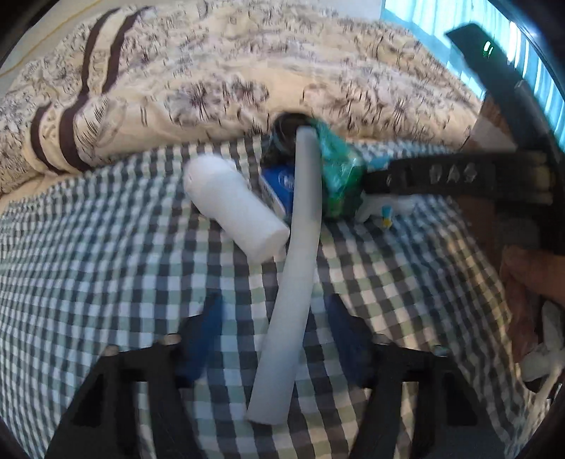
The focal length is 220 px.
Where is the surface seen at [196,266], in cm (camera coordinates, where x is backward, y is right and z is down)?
(-14.2, -5.3, 1.6)

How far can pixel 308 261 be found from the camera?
0.456 ft

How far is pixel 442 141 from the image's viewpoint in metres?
0.266

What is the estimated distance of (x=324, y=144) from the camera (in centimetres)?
14.0

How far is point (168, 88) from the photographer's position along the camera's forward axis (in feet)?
0.641

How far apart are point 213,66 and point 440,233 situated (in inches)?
14.26

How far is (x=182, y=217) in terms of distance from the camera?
0.553ft

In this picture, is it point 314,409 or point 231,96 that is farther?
point 231,96

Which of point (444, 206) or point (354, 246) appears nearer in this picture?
point (354, 246)

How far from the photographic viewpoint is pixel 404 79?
0.255 meters

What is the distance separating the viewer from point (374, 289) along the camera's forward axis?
5.38 inches

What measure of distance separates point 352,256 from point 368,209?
0.132 ft

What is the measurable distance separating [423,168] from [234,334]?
0.435ft

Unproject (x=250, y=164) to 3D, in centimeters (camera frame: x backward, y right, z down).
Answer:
(-21.1, -2.4, -7.9)

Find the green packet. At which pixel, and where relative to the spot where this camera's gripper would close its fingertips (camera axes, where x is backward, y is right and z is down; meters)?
(340, 184), offset (-0.003, 0.044, -0.073)

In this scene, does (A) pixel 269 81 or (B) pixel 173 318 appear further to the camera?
(A) pixel 269 81

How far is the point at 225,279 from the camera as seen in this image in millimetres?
138

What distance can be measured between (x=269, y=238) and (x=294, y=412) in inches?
4.04
